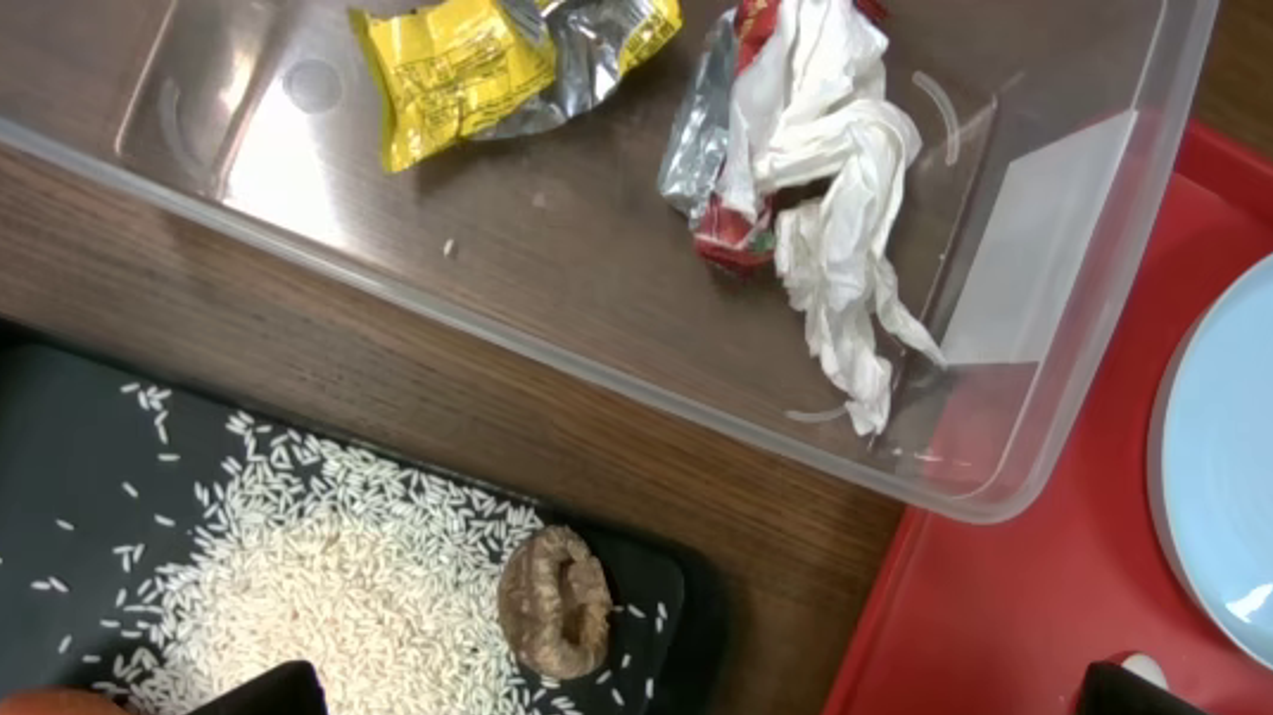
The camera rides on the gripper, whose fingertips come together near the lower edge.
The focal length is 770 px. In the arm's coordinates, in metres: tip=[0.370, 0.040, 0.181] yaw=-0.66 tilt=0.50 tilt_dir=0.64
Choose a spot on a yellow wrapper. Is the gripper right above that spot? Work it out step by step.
Yellow wrapper: pixel (459, 55)
Going straight down, the gripper lands at: (628, 532)
Error right in the picture: about -0.058 m
Error up in the picture: about 0.159 m
Picture right, in the arm's axes = (cos(yaw), sin(yaw)) = (cos(-0.66), sin(-0.66)) = (0.790, -0.613)
Picture up, in the arm's axes = (-sin(yaw), cos(yaw)) = (0.613, 0.790)
Move = error right * picture right + error up * picture up = -0.058 * (0.790, -0.613) + 0.159 * (0.613, 0.790) = (0.052, 0.161) m
New position = tip + move = (0.370, 0.040) + (0.052, 0.161) = (0.422, 0.201) m
Length of the move = sqrt(0.052^2 + 0.161^2) = 0.169 m
Lined up (within 0.02 m)? 0.169 >= 0.02, so no
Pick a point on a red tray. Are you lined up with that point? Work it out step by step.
Red tray: pixel (1008, 602)
Going straight down, the gripper lands at: (628, 532)
Error right in the picture: about 0.152 m
Error up in the picture: about -0.029 m
Picture right, in the arm's axes = (cos(yaw), sin(yaw)) = (cos(-0.66), sin(-0.66)) = (0.790, -0.613)
Picture up, in the arm's axes = (-sin(yaw), cos(yaw)) = (0.613, 0.790)
Move = error right * picture right + error up * picture up = 0.152 * (0.790, -0.613) + (-0.029) * (0.613, 0.790) = (0.102, -0.116) m
New position = tip + move = (0.370, 0.040) + (0.102, -0.116) = (0.472, -0.076) m
Length of the move = sqrt(0.102^2 + (-0.116)^2) = 0.154 m
Lined up (within 0.02 m)? 0.154 >= 0.02, so no
